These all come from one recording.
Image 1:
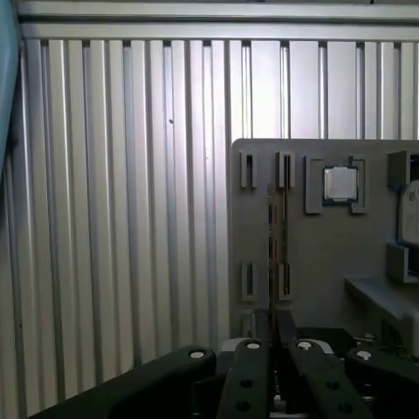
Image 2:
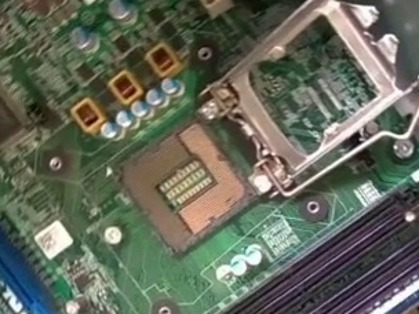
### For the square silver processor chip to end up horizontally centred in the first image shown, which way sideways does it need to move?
left

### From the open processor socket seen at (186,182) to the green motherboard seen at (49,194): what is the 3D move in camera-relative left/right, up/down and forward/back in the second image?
left 5.7cm, down 0.5cm, forward 0.1cm

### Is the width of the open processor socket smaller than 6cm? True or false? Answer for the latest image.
true

